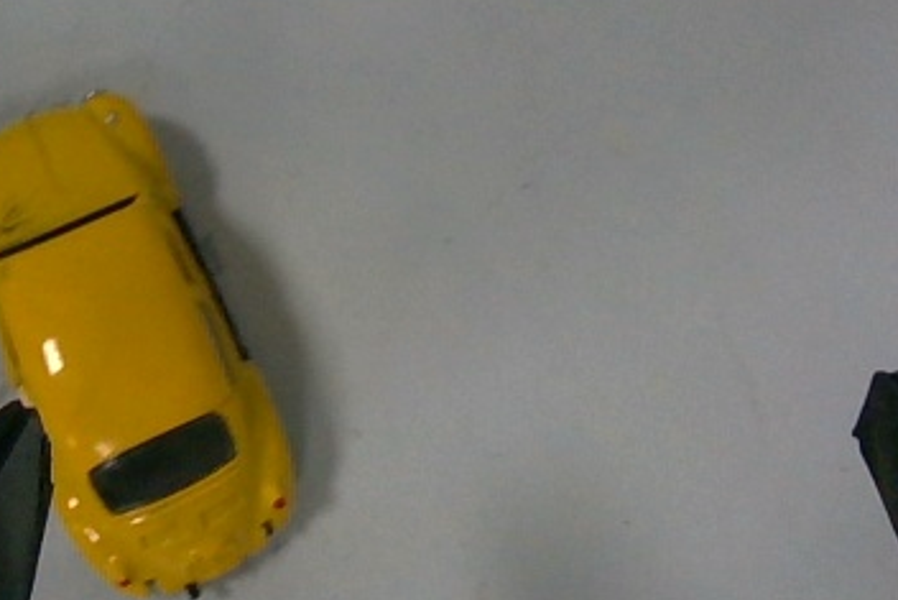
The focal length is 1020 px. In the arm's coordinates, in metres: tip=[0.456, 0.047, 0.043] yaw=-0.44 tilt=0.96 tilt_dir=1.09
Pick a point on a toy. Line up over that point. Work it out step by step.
Toy: at (121, 348)
Going straight down, the gripper lands at: (332, 534)
Gap right in the picture ~ -0.041 m
Gap up in the picture ~ 0.027 m
Picture right, in the arm's axes = (cos(yaw), sin(yaw)) = (cos(-0.44), sin(-0.44)) = (0.905, -0.426)
Picture up, in the arm's axes = (-sin(yaw), cos(yaw)) = (0.426, 0.905)
Move = gap right * picture right + gap up * picture up = -0.041 * (0.905, -0.426) + 0.027 * (0.426, 0.905) = (-0.026, 0.042) m
Goal = tip + move = (0.456, 0.047) + (-0.026, 0.042) = (0.430, 0.089) m
Distance to move = sqrt((-0.026)**2 + 0.042**2) = 0.049 m
Lined up already (within 0.02 m)? 0.049 >= 0.02, so no
